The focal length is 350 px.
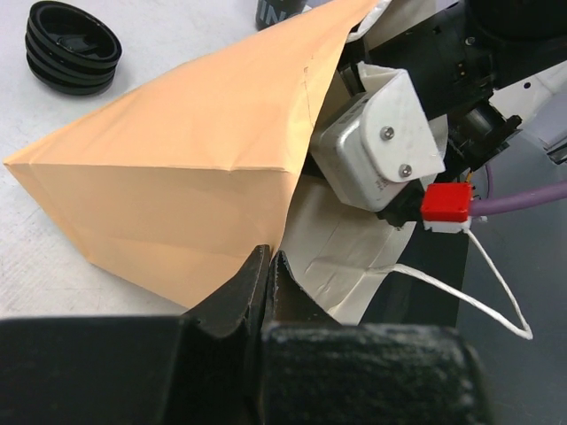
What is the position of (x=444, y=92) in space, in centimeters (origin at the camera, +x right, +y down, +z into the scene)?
(9.4, -7.1, 19.9)

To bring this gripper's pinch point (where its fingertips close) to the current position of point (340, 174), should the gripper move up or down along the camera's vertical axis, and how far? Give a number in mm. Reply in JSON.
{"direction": "up", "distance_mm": 36}

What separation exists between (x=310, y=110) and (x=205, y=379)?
0.103 meters

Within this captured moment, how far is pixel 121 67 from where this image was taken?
452mm

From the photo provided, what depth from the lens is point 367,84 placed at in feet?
0.536

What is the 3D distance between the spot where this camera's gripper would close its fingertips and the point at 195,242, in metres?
0.047

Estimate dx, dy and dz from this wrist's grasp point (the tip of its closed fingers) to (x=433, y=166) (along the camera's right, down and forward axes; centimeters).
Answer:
(7.1, -3.9, 0.2)

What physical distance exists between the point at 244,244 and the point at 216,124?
2.08 inches

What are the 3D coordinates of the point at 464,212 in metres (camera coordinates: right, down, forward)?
(0.076, -0.001, 0.144)

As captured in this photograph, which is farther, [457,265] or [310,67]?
[457,265]

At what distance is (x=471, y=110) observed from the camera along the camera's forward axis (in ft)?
1.384

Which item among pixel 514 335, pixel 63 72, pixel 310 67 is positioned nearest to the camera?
pixel 310 67

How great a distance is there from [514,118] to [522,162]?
0.314m

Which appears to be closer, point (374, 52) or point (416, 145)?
point (416, 145)

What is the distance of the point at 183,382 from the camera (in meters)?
0.038

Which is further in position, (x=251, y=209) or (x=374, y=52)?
(x=374, y=52)

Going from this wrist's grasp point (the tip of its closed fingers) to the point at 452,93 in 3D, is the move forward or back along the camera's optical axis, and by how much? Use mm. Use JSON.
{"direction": "forward", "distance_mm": 50}

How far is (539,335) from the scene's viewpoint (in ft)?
1.543

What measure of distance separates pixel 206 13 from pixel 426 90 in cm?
48.9

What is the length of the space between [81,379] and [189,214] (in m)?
0.138

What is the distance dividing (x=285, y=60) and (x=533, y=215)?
626mm

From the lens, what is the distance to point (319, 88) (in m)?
0.130

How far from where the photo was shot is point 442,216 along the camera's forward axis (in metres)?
0.150

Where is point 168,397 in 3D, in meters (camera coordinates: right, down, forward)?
(-0.011, 0.017, 0.033)

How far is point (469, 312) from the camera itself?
0.447m

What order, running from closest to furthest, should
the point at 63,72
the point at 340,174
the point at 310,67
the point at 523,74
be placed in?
the point at 310,67, the point at 340,174, the point at 523,74, the point at 63,72

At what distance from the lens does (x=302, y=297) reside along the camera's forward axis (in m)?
0.092
